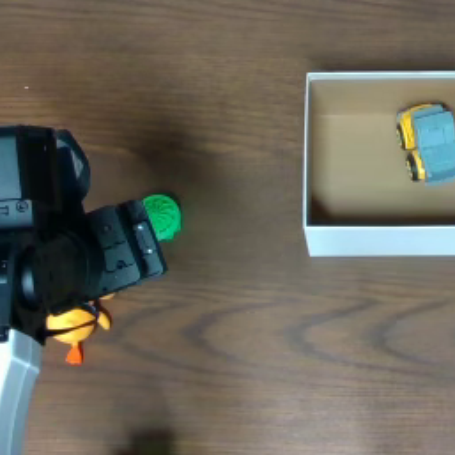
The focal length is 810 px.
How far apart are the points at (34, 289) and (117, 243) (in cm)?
16.9
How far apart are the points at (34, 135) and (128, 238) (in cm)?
12.6
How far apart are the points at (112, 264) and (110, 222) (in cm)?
3.3
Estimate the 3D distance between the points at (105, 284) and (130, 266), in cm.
2.4
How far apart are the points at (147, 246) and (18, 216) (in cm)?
15.1
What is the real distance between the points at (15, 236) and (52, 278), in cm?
3.8
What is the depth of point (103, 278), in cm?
63.4
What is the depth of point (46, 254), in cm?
48.9
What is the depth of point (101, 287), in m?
0.634
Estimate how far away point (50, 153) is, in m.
0.547
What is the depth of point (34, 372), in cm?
47.3
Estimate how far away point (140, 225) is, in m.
0.652
